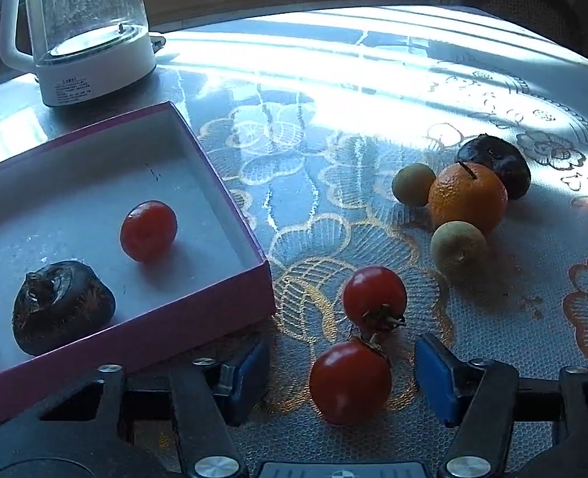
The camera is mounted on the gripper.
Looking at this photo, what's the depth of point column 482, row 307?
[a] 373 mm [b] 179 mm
[b] 179 mm
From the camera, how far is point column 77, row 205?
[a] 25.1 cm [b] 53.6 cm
[a] 25.1 cm
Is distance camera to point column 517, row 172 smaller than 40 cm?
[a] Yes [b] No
[a] Yes
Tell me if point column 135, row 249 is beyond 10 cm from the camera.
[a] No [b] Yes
[b] Yes
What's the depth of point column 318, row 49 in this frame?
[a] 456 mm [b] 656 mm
[a] 456 mm
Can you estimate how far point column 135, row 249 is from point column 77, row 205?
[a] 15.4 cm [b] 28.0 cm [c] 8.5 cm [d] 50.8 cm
[c] 8.5 cm
